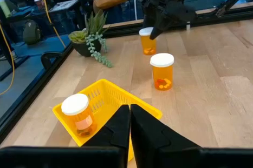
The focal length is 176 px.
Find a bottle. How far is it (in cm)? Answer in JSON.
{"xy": [75, 113], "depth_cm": 27.0}
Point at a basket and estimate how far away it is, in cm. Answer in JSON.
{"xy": [100, 95], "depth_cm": 34.9}
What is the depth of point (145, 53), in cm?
51.0
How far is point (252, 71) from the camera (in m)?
0.356
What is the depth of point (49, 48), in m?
3.200
